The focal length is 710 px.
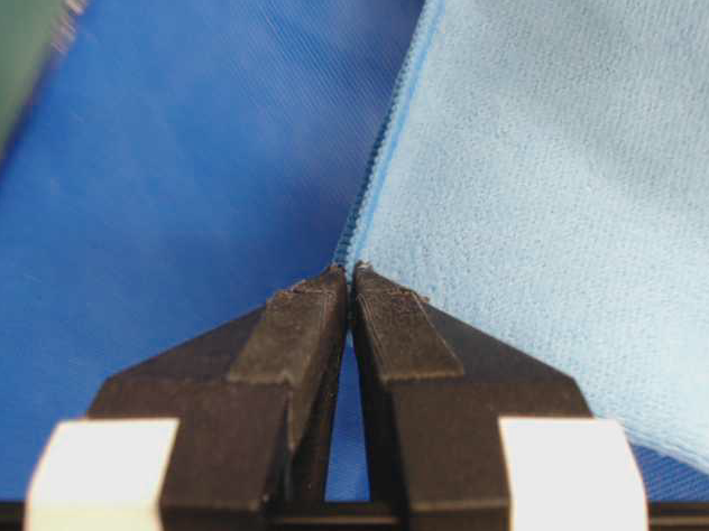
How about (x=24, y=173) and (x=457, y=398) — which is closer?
(x=457, y=398)

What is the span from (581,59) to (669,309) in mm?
70

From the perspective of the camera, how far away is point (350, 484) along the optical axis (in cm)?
17.6

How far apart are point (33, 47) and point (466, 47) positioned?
0.436 ft

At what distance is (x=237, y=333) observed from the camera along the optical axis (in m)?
0.111

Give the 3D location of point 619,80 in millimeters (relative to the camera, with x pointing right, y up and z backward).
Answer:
(70, 49, -190)

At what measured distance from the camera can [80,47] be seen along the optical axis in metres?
0.220

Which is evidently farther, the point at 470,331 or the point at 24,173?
the point at 24,173

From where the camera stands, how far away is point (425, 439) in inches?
3.02

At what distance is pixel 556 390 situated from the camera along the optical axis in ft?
0.275

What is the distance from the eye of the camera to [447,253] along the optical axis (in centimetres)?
18.0

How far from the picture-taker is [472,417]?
79 millimetres

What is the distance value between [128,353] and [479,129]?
0.363 ft

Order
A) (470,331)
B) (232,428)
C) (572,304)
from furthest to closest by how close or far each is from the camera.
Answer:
1. (572,304)
2. (470,331)
3. (232,428)

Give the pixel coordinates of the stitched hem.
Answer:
(384, 143)

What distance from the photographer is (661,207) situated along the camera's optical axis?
7.13 inches

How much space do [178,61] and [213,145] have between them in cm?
3.1

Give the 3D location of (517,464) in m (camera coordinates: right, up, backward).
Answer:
(0.016, -0.019, -0.069)
